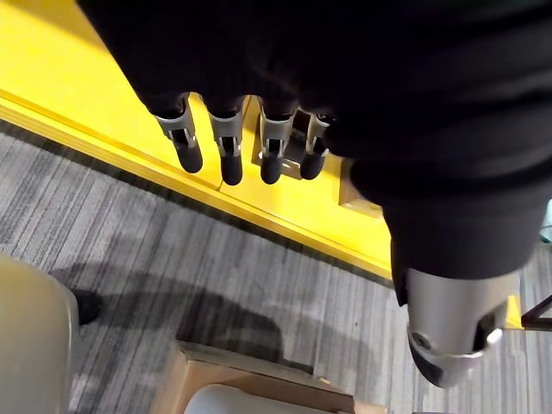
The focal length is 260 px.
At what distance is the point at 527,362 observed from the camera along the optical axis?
99.6 cm

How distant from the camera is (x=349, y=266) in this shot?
738mm

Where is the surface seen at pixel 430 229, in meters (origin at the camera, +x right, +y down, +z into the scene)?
(0.042, 0.004, 0.073)

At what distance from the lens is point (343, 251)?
51.9 centimetres

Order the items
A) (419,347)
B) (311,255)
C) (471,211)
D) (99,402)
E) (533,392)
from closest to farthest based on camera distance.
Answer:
1. (471,211)
2. (419,347)
3. (99,402)
4. (311,255)
5. (533,392)

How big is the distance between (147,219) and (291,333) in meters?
0.41

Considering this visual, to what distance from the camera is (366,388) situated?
26.54 inches

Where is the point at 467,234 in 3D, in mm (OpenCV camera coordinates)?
(49, 5, 69)

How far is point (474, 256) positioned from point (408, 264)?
0.071ft

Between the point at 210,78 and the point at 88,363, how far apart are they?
0.57 m

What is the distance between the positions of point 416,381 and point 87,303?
849mm

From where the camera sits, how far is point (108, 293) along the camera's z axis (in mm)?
487

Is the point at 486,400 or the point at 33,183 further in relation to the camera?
the point at 486,400

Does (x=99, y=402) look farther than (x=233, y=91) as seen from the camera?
Yes

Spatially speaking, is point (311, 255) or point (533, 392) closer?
point (311, 255)

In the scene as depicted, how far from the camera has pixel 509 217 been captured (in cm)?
6.3

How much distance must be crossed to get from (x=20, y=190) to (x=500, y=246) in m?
0.66

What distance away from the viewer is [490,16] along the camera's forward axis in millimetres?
41

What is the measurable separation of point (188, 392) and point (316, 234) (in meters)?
0.31

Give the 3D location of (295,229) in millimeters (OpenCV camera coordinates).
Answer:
(23, 25, 482)

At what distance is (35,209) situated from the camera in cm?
46.9

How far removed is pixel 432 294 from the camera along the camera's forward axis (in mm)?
97

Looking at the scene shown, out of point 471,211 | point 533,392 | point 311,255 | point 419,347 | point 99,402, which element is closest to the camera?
point 471,211
